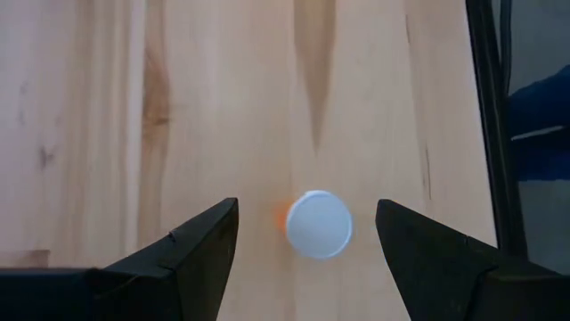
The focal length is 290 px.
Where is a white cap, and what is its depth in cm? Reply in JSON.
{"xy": [318, 224], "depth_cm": 11.5}
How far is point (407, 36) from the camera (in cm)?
20.4
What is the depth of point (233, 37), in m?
0.183
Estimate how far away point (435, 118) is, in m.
0.198
